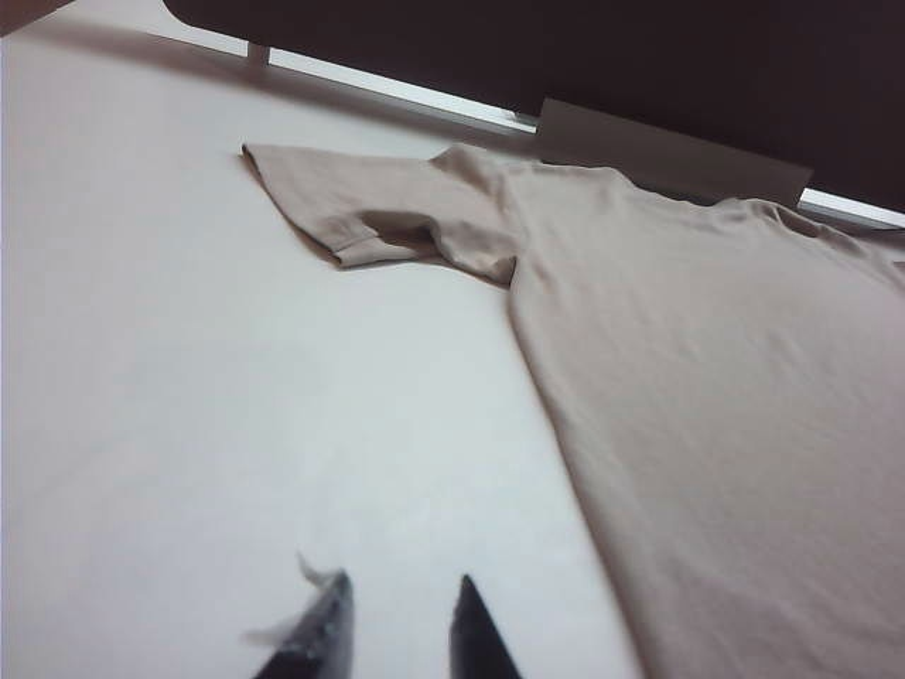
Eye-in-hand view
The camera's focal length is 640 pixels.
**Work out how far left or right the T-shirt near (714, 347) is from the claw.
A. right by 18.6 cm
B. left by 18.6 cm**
A. right by 18.6 cm

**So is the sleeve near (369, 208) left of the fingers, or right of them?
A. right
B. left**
B. left

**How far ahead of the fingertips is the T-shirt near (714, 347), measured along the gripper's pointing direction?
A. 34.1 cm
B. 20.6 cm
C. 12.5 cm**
A. 34.1 cm

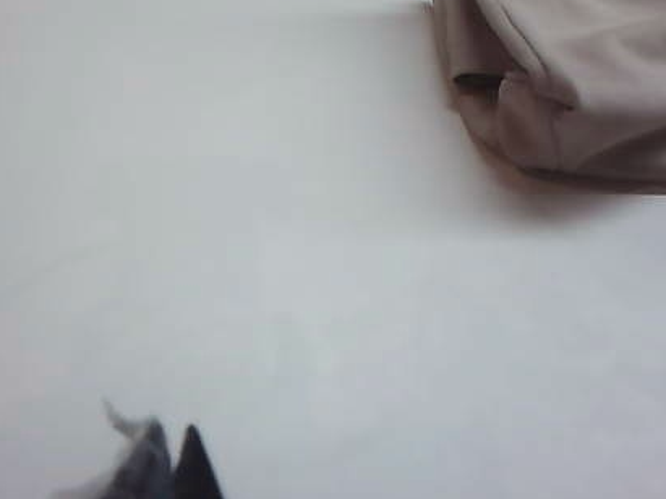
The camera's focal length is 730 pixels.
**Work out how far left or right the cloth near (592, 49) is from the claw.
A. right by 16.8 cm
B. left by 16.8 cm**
A. right by 16.8 cm

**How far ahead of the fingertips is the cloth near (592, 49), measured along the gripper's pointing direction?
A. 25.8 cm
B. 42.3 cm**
A. 25.8 cm

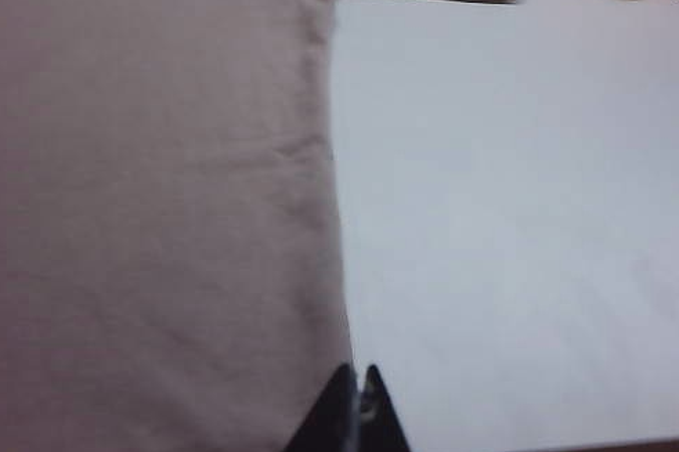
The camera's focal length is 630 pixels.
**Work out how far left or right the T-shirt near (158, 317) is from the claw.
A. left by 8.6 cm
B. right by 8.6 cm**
A. left by 8.6 cm

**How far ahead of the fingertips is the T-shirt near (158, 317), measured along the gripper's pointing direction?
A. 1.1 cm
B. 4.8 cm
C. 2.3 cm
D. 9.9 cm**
D. 9.9 cm

